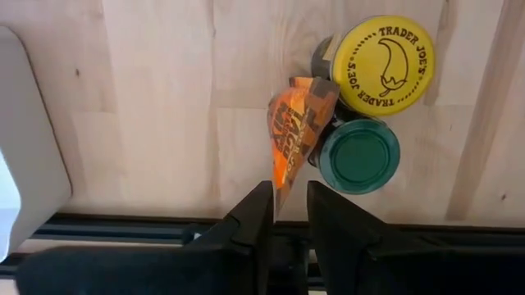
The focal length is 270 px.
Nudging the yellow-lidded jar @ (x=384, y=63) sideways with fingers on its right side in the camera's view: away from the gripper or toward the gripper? toward the gripper
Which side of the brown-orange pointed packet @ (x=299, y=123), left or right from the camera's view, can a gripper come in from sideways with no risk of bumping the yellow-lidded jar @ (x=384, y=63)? left
